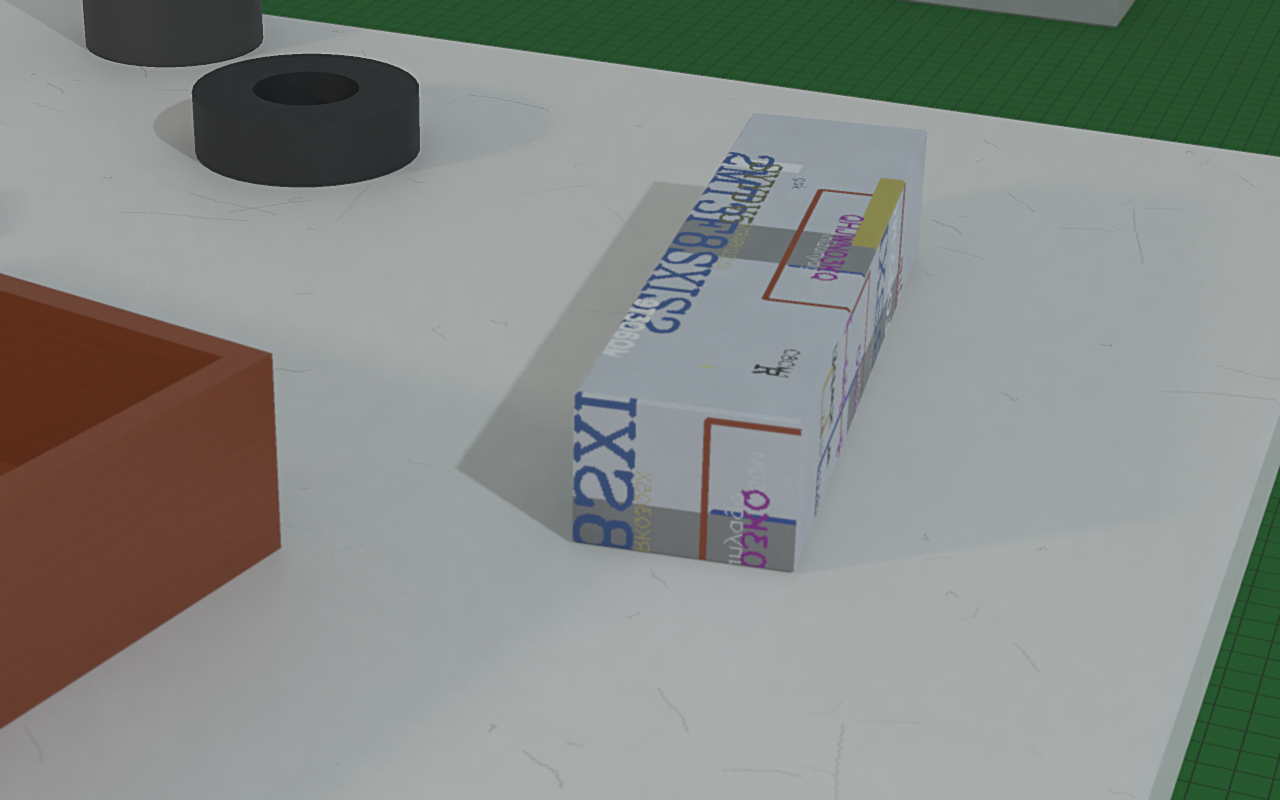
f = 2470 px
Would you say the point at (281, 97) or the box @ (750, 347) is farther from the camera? The point at (281, 97).
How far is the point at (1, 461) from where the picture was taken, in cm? 55.7 cm.
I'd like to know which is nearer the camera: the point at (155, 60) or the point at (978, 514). The point at (978, 514).
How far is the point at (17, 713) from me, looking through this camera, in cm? 46.8 cm.
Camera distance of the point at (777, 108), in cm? 79.8 cm.
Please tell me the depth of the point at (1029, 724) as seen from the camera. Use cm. 47.4 cm.
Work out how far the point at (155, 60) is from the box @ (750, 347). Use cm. 35.0 cm.
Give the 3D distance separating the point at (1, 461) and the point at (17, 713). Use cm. 10.3 cm.
